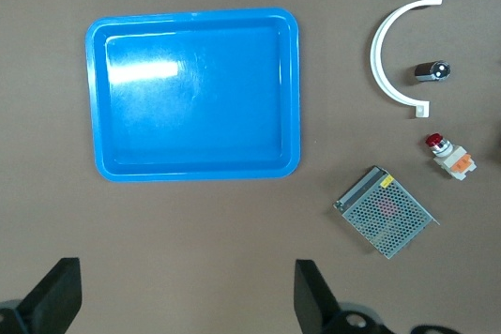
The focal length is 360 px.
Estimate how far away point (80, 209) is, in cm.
64.0
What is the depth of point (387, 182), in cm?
57.3
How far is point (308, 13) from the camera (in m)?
0.577
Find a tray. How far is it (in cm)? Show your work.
Location: (193, 91)
Edges: (90, 101), (298, 91)
Apparent size = sqrt((298 - 90)^2 + (101 - 91)^2) = 208 px
True size: about 33.2 cm
Distance from the camera = focal length * true size / apparent size = 360 * 33.2 / 208 = 57.5 cm
